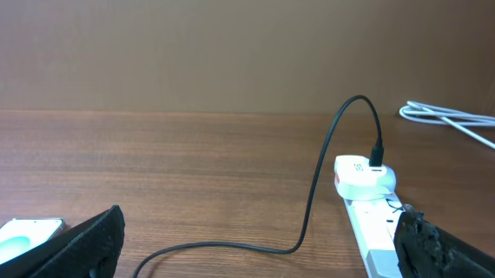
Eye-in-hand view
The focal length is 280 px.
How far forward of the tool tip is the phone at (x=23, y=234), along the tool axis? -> 6.2 in
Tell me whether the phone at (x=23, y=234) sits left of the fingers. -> yes
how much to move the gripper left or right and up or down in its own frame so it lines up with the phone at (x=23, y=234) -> left 10.5 in, then down 6.8 in
